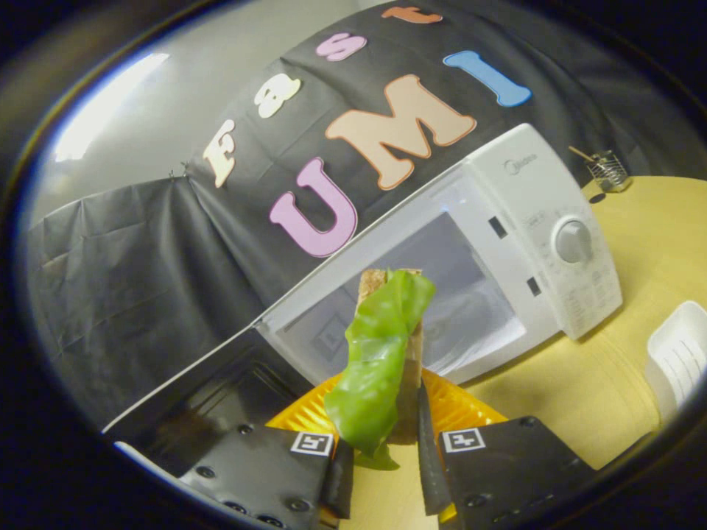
Q1. Which is further into the scene, pixel <224, 264> or the upright sandwich at <384, 354>?
A1. Pixel <224, 264>

Q2. I'd like the distance from the camera to pixel <258, 337>.
A2. Roughly 0.283 m

Q3. Depth to pixel <257, 298>, please.
A3. Roughly 0.937 m

Q4. Based on this photo, what's the distance between pixel <257, 298> and the upright sandwich at <384, 354>?
A4. Roughly 0.947 m

Q5. What depth does the camera see pixel <455, 208> at?
A5. Roughly 0.187 m

Q6. Between pixel <296, 154> and pixel <227, 285>, which is further from where the shot was taken?
A6. Pixel <227, 285>

Q7. i need the depth for pixel <477, 157>
A7. Roughly 0.152 m

